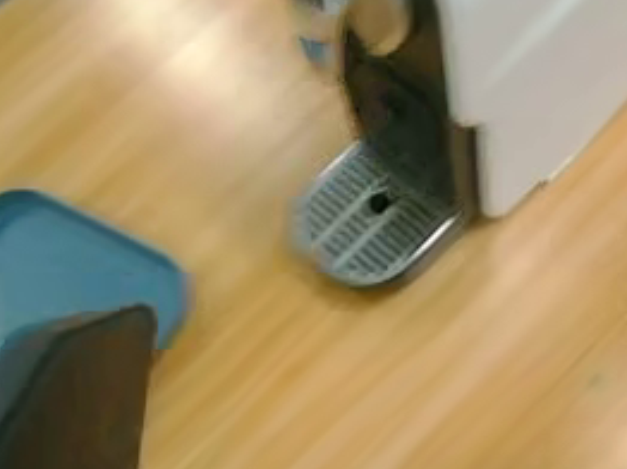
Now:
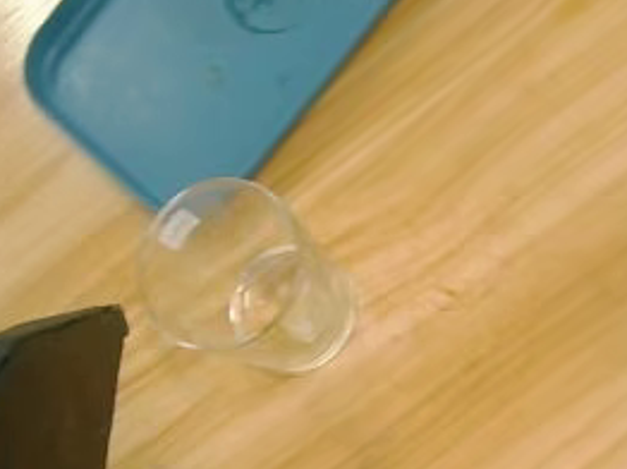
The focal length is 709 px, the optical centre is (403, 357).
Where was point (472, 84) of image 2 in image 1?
[216, 446]
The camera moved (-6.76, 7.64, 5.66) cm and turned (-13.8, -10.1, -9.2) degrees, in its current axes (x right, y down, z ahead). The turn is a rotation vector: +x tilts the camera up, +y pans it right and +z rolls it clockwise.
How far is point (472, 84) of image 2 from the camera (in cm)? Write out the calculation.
Match in image 1: (216, 446)
Lens distortion: small
Without the rotation = (216, 446) rotated by (13.8, 10.1, 9.2) degrees = (347, 254)
Shift in y = 254 - 84 = 170 px
Pixels from centre = 254 - 357 = -103 px
Depth = (focal length * move down - pixels from centre * move ahead) / shift = (709 * 7.64 - (-103) * 5.66) / 170 = (5416.76 - (-582.98)) / 170 = 5999.74 / 170 = 35.3 cm
